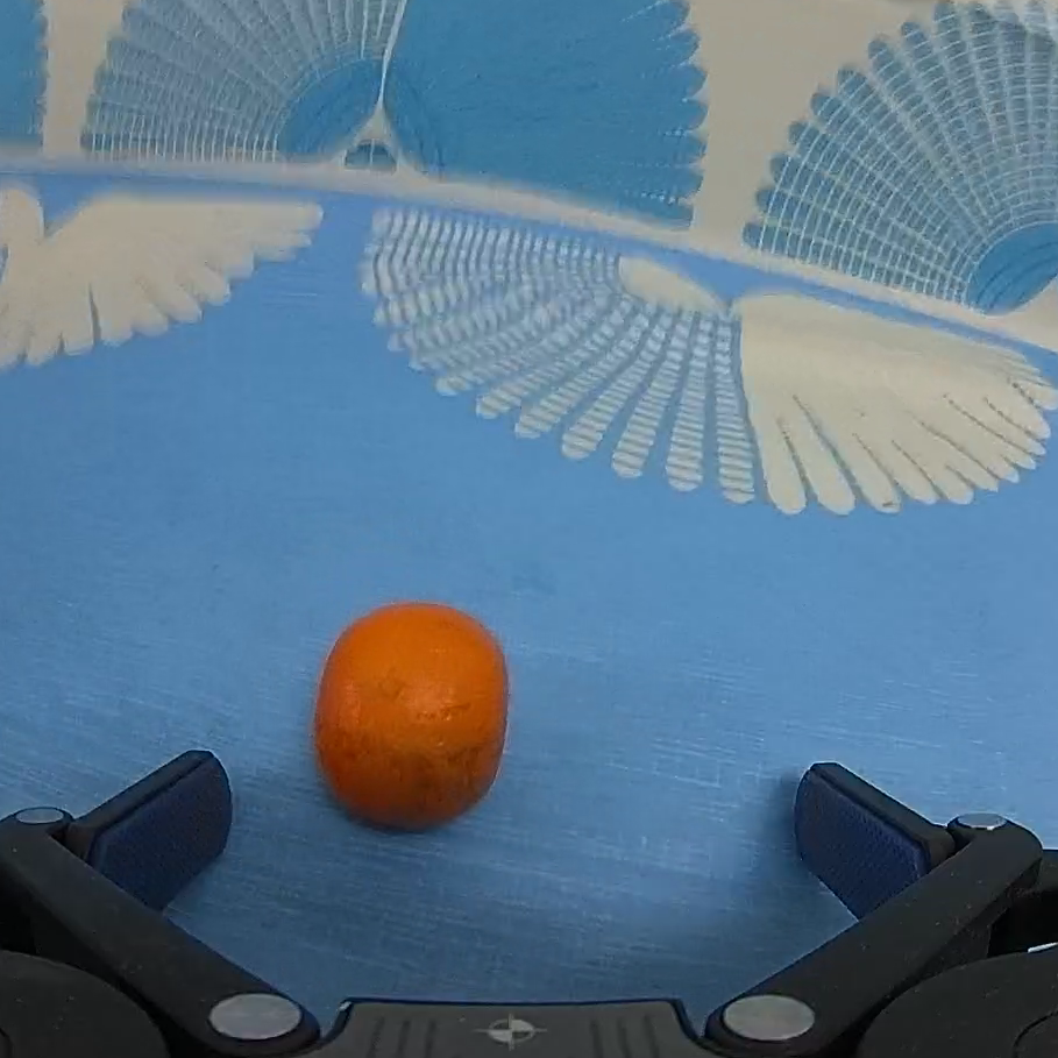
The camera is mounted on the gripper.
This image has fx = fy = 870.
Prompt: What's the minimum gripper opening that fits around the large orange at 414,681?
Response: roughly 3.0 centimeters

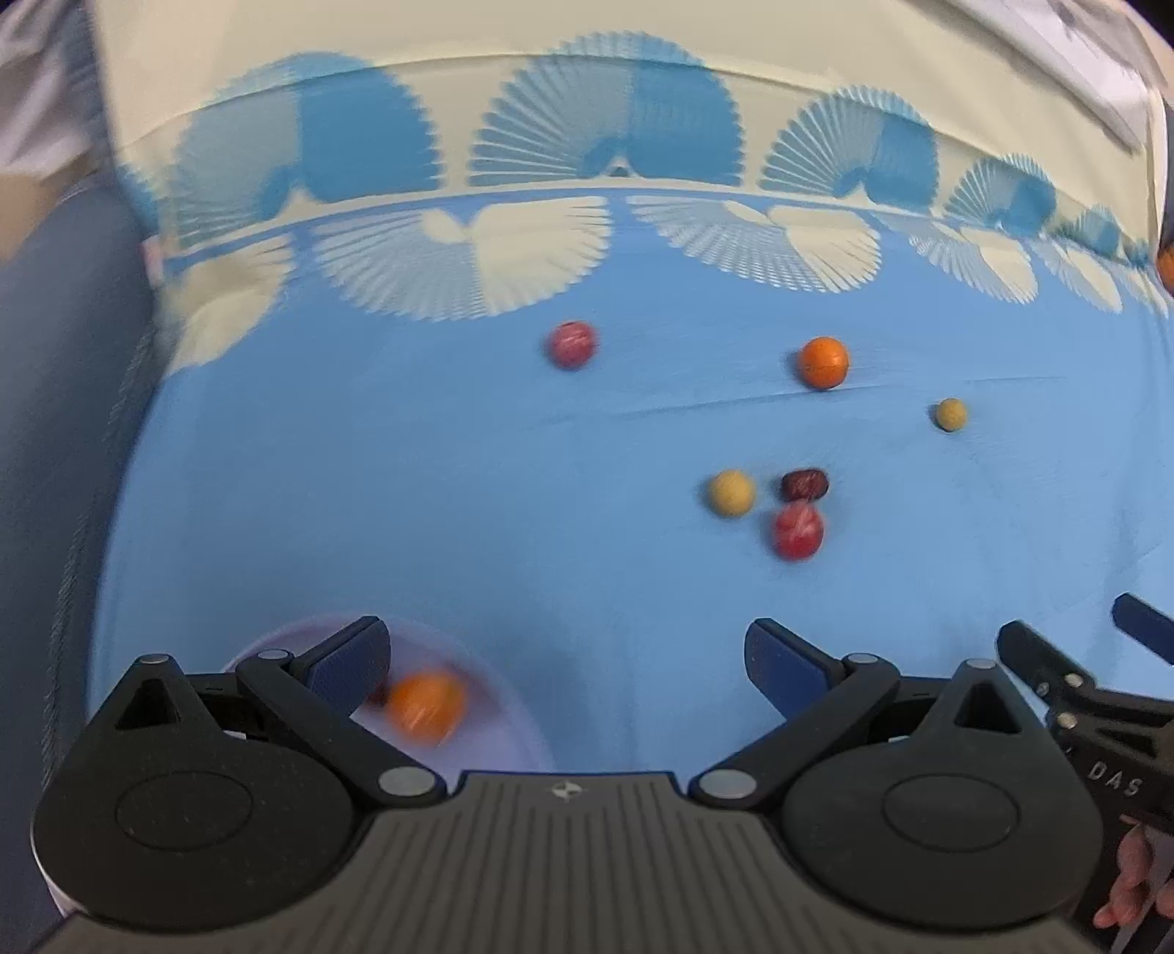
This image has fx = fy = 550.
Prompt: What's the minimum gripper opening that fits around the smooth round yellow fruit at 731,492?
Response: roughly 2.7 centimeters

